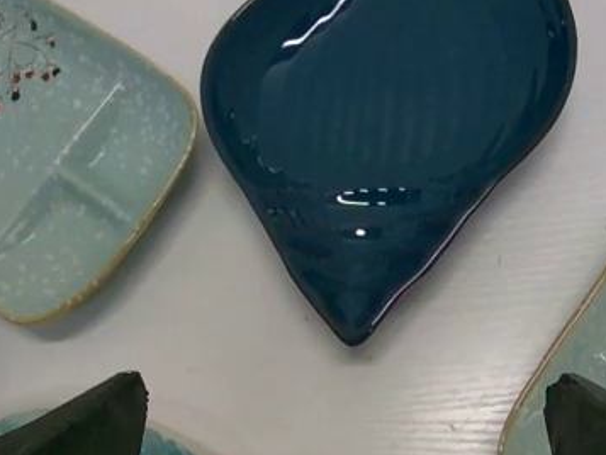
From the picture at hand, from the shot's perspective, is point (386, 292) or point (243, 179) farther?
point (243, 179)

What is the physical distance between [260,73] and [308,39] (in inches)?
1.11

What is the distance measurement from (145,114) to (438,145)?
151mm

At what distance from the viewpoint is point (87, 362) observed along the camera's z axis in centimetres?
30.9

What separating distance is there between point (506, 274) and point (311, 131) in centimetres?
10.7

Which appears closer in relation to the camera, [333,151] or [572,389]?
[572,389]

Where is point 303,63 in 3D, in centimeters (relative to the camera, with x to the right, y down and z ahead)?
(0.1, -7.5, 31.9)

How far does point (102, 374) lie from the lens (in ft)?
1.001

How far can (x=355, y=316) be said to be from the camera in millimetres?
251

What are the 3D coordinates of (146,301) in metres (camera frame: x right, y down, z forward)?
(-0.071, 0.034, 0.312)

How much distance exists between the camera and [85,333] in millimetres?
315

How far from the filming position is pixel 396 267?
0.260m

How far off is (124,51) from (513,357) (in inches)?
9.53

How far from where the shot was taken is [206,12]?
365mm

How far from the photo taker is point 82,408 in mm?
119

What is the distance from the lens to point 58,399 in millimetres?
306

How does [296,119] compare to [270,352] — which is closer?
[270,352]

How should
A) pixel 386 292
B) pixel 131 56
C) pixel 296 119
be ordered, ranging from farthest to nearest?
pixel 131 56, pixel 296 119, pixel 386 292

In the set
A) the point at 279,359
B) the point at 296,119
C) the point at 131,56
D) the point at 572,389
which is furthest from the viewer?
the point at 131,56

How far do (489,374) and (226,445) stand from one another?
0.113 metres

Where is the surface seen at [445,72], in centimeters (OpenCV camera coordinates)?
(6.4, -6.9, 30.0)

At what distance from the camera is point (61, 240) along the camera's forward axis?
0.334 meters

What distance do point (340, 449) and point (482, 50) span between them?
0.183m
